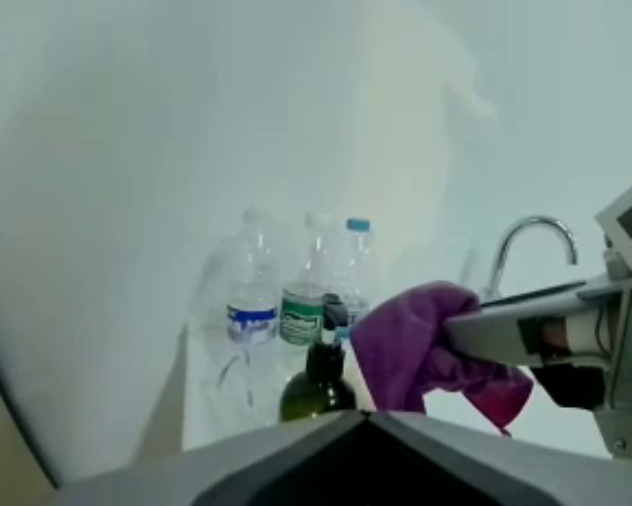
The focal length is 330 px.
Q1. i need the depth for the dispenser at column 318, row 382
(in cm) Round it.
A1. 22 centimetres

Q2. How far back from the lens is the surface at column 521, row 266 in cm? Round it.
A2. 64 centimetres

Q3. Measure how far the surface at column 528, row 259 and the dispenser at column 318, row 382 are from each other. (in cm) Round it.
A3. 63 centimetres

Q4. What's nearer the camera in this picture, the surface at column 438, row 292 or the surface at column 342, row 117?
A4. the surface at column 438, row 292

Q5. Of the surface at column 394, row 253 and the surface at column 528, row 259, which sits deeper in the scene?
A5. the surface at column 528, row 259

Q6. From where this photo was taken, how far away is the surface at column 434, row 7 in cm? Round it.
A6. 46 centimetres

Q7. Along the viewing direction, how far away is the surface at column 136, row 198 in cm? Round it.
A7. 42 centimetres

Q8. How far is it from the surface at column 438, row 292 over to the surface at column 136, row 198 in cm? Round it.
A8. 39 centimetres

